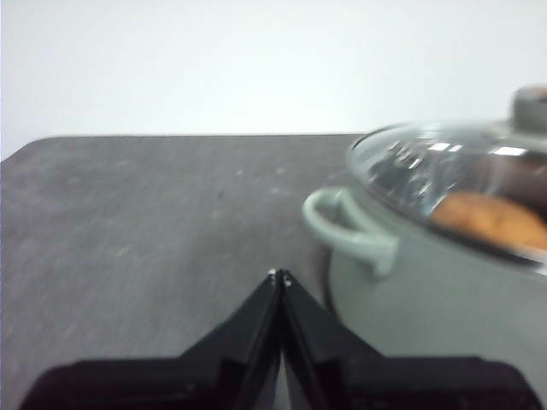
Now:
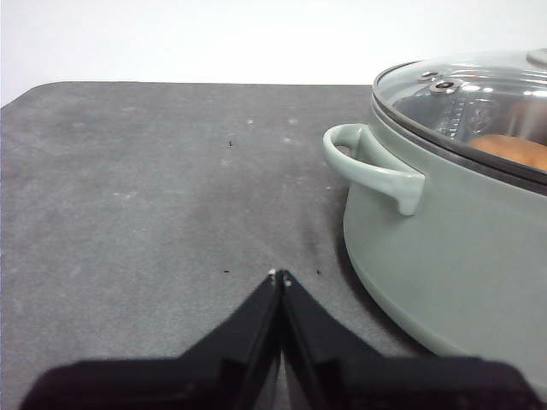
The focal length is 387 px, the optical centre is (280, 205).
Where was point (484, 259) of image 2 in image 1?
[452, 319]
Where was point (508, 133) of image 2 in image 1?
[478, 188]
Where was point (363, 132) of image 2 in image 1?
[341, 197]
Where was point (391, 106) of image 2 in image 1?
[365, 173]
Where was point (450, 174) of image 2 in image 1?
[417, 242]
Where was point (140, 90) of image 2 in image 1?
[134, 143]
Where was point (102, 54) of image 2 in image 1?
[97, 109]
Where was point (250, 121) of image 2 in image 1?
[240, 172]
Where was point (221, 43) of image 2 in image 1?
[212, 98]
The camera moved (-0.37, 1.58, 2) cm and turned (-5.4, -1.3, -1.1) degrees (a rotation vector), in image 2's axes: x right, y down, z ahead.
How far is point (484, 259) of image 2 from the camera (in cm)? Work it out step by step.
In image 1: (452, 319)
Lens distortion: small
Corrected for the turn = (452, 319) rotated by (5.4, 1.3, 1.1) degrees = (457, 285)
Parallax in x = 457 − 484 = -27 px
Pixels from centre = 457 − 280 = 177 px
Depth = (focal length × move right − pixels from centre × move ahead) ÷ parallax = (387 × (-0.37) − 177 × 2) ÷ (-27) = (-143.19 − 354) ÷ (-27) = -497.19 ÷ (-27) = 18.4 cm
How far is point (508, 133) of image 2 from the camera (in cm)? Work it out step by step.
In image 1: (478, 188)
Lens distortion: small
Corrected for the turn = (478, 188) rotated by (5.4, 1.3, 1.1) degrees = (492, 155)
Parallax in y = 155 − 133 = 22 px
Pixels from centre = 155 − 205 = -50 px
Depth = (focal length × move down − pixels from centre × move ahead) ÷ parallax = (387 × 1.58 − (-50) × 2) ÷ 22 = (611.46 − (-100)) ÷ 22 = 711.46 ÷ 22 = 32.3 cm
